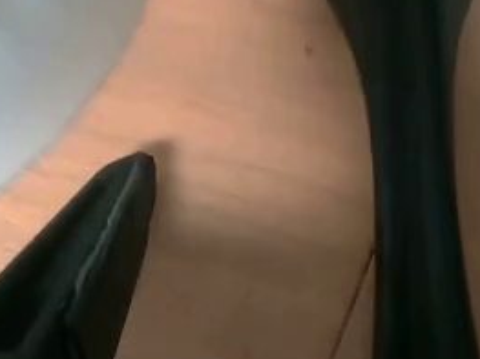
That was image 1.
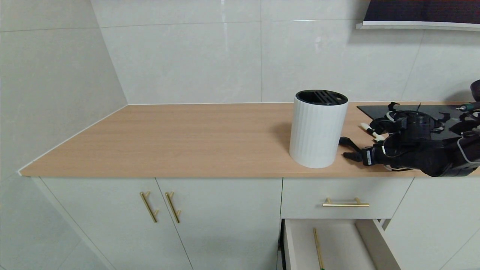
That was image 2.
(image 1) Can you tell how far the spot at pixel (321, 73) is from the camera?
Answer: 140 millimetres
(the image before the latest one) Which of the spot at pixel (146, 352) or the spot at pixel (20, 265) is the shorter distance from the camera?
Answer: The spot at pixel (20, 265)
